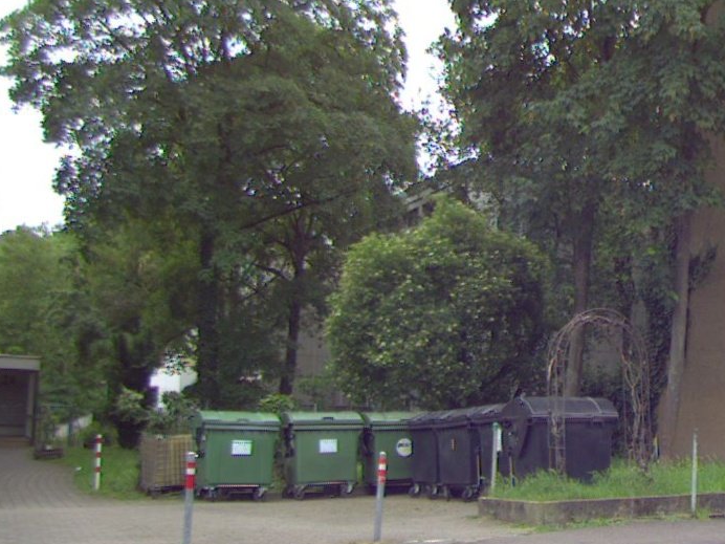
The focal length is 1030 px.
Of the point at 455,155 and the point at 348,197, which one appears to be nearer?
the point at 455,155

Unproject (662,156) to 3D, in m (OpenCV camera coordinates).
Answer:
(4.70, -1.80, 15.95)

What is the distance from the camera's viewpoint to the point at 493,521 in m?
11.2

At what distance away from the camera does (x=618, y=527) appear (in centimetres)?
1038

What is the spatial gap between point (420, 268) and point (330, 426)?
5.95 meters

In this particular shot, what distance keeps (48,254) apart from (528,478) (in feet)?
240

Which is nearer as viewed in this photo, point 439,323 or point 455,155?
point 439,323

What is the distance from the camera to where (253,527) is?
37.6 feet

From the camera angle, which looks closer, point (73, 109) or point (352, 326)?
point (352, 326)

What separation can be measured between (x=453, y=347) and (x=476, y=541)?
13.2m

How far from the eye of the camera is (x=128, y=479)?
1994 cm

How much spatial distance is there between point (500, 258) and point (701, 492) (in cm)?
1213

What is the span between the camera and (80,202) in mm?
29841

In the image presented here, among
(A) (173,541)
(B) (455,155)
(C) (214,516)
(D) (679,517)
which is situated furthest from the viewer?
(B) (455,155)

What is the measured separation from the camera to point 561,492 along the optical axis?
11.1m

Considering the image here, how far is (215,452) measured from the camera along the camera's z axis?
1759cm

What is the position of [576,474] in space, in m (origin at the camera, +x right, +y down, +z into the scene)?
(2.60, 2.38, 12.35)

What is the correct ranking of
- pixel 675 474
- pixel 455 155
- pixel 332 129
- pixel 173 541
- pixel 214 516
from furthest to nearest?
1. pixel 455 155
2. pixel 332 129
3. pixel 214 516
4. pixel 675 474
5. pixel 173 541

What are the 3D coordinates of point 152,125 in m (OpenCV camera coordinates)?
(-5.37, -3.70, 30.22)

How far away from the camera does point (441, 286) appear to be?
25334mm

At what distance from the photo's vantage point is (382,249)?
76.0 ft

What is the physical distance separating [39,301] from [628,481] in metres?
63.6

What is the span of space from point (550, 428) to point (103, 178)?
20.1 m
